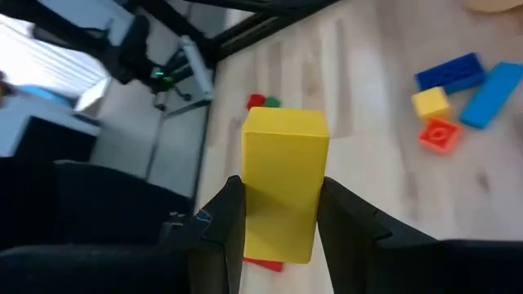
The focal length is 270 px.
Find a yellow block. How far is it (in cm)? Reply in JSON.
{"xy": [283, 133], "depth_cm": 8.8}
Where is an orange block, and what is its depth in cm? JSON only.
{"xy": [440, 135], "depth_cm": 30.1}
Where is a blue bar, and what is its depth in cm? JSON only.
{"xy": [484, 106], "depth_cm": 28.6}
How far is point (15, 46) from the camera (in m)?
2.421
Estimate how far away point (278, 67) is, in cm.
53.7
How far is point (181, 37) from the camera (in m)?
0.598
